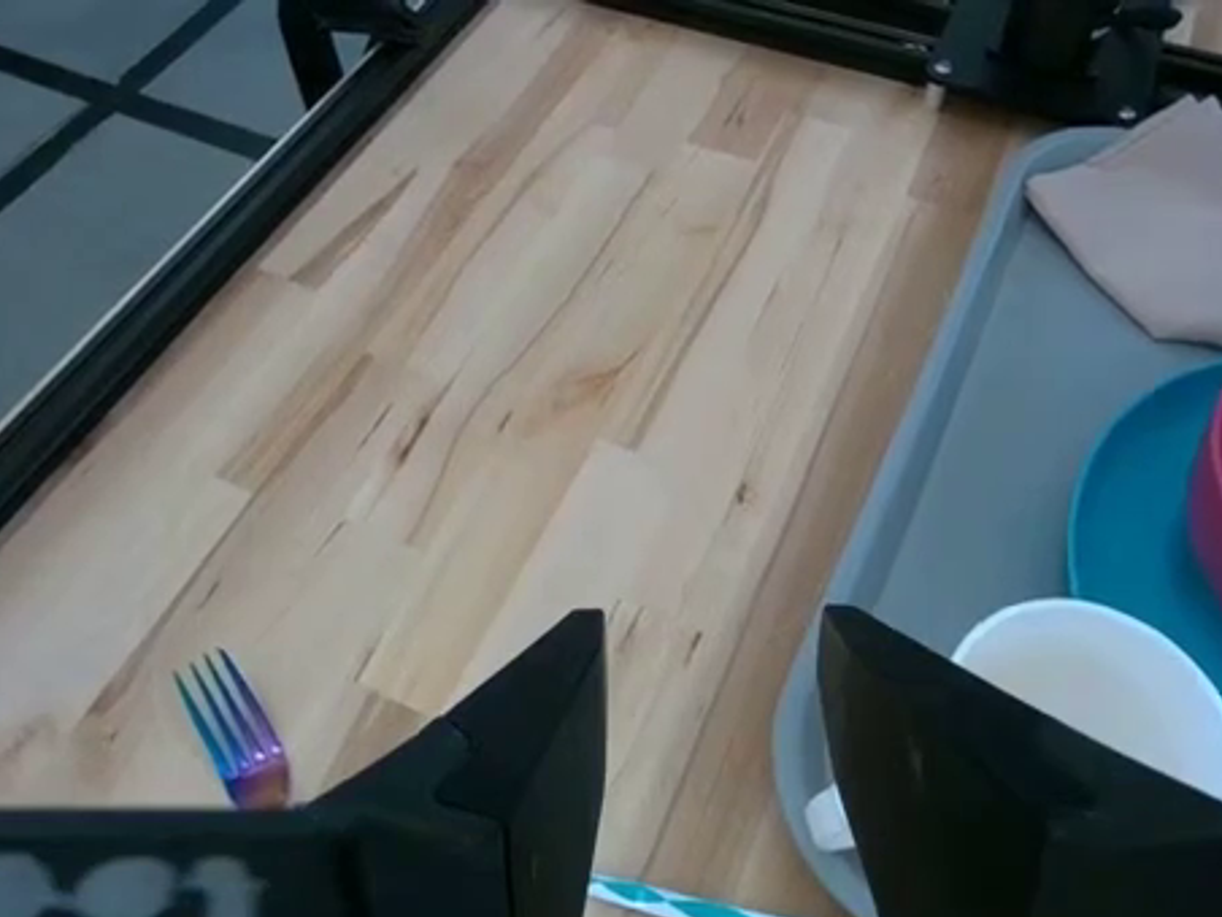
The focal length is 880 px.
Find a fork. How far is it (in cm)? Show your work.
Pixel: (236, 731)
Edge pixels: (206, 749), (269, 716)
Apparent size = √((269 - 206)² + (749 - 716)²) = 71 px
True size ≈ 2.6 cm
Distance from the camera = focal length × true size / apparent size = 880 × 2.6 / 71 = 32.2 cm
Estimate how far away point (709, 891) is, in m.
0.314
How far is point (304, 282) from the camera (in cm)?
46.7
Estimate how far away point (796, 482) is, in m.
0.402
